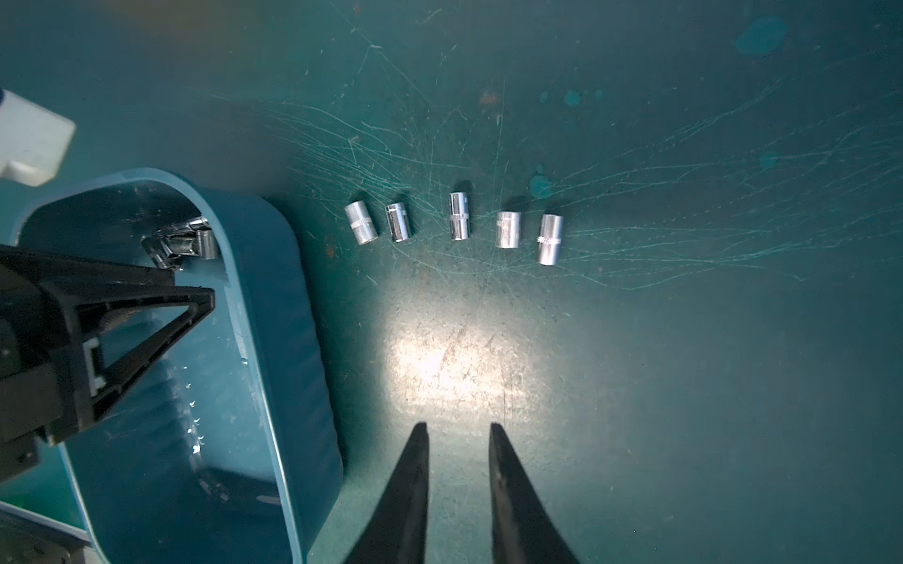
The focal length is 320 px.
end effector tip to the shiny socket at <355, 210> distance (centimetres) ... 14
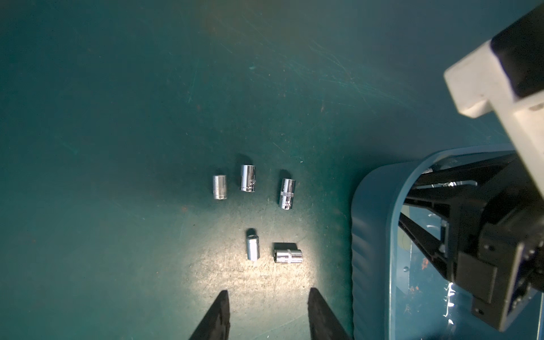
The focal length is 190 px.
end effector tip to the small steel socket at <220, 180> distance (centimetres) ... 9
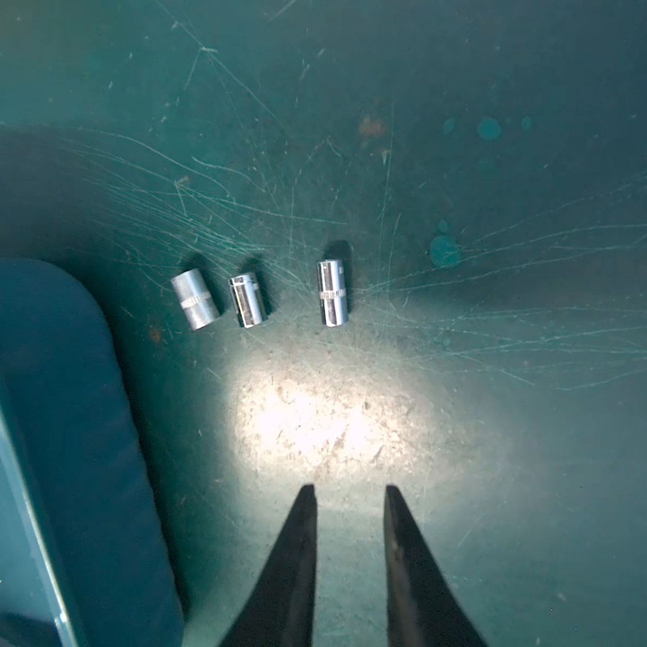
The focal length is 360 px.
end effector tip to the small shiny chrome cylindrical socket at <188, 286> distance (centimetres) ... 11
